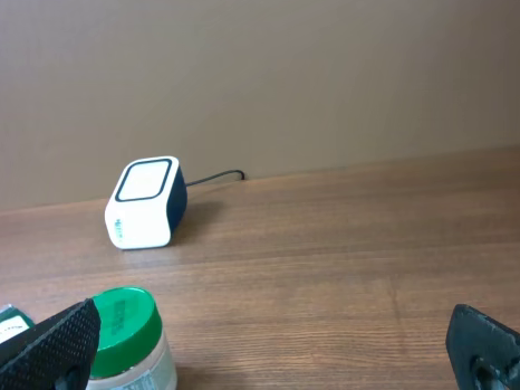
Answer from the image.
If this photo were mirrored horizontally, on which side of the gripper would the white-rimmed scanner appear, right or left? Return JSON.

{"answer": "right"}

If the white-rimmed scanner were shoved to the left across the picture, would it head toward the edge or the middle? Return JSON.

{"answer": "the edge"}

